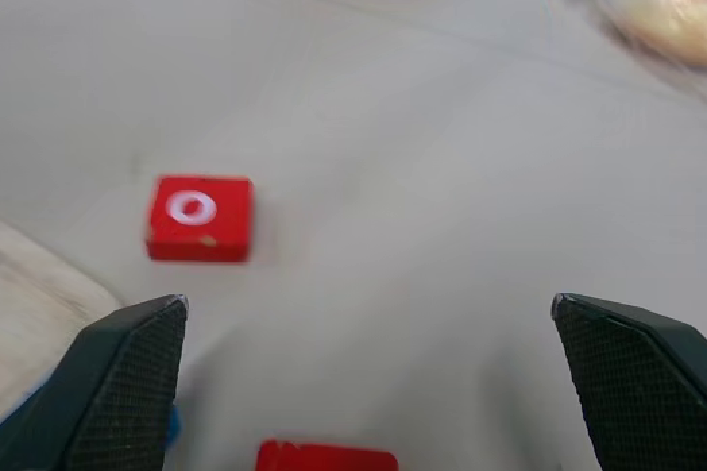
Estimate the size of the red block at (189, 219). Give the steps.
Actual span ≈ 2.9 cm
Opposite edges: (150, 219), (251, 219)
Span in pixels = 251 - 150 = 101 px
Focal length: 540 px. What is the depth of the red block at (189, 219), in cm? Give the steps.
Distance = focal length * actual span / span in pixels = 540 * 2.9 / 101 = 15.5 cm
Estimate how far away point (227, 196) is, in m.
0.163
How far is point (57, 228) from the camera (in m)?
0.160
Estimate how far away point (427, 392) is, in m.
0.127
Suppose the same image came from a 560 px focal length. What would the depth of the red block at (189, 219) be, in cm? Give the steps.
Distance = focal length * actual span / span in pixels = 560 * 2.9 / 101 = 16.1 cm
